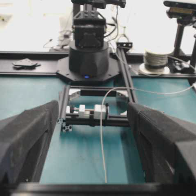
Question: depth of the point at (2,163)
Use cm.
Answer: About 9.6 centimetres from the camera.

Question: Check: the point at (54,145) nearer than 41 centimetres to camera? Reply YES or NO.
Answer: NO

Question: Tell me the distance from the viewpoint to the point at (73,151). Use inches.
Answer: I'd estimate 21.0 inches.

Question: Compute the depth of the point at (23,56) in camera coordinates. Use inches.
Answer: About 36.1 inches.

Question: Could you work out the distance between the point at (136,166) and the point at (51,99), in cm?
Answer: Close to 30.6 centimetres.

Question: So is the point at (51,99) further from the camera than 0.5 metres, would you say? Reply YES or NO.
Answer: YES

